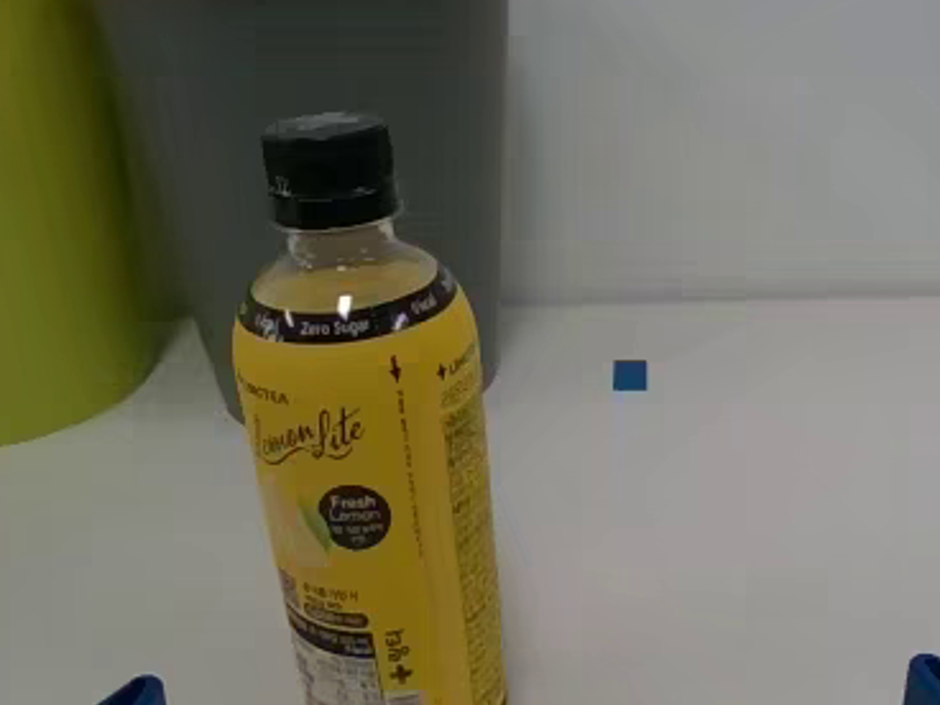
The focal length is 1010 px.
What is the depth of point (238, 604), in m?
0.403
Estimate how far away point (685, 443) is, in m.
0.501
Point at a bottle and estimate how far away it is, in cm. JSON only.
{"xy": [361, 384], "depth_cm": 23.3}
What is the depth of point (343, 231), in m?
0.232
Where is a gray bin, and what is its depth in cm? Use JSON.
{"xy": [197, 65], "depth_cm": 41.1}
